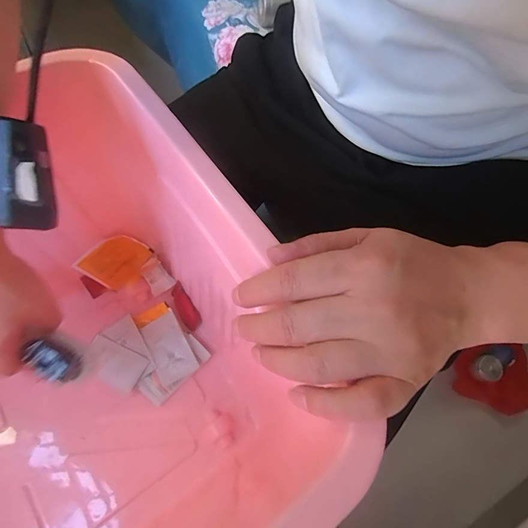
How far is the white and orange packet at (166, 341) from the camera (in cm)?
44.4
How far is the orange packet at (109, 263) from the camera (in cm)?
46.8
